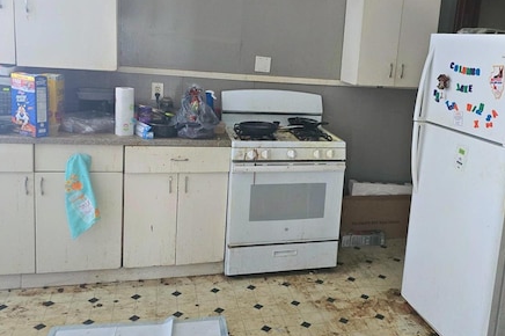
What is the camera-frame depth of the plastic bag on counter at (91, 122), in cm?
297.3
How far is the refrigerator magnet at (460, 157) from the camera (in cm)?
252.1
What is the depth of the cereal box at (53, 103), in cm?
283.8
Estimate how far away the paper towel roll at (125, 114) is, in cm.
291.6
